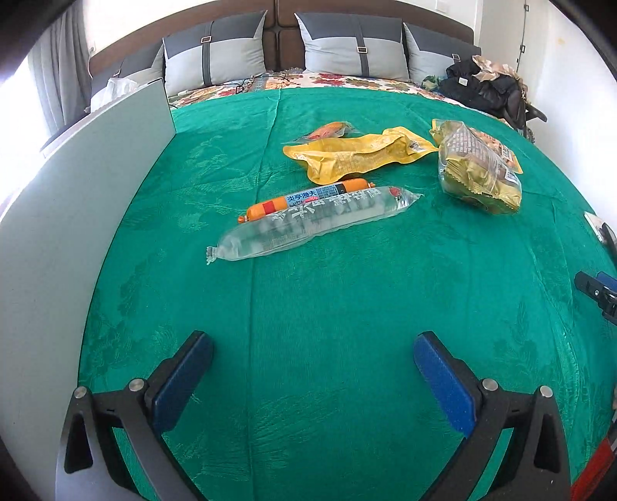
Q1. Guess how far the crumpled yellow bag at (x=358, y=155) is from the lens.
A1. 0.174 meters

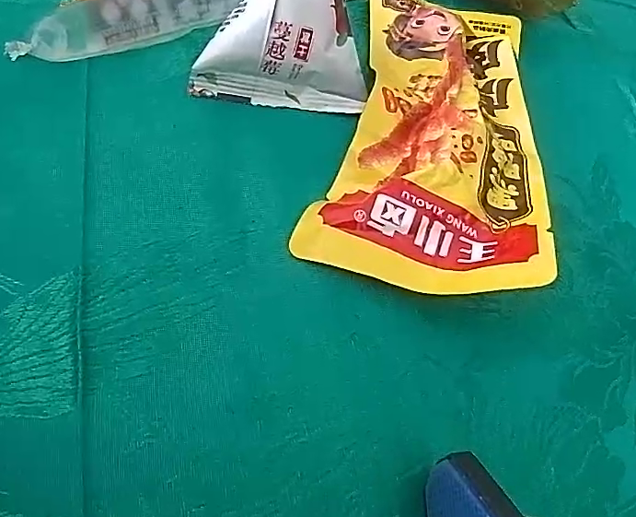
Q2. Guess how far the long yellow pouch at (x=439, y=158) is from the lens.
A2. 0.151 meters

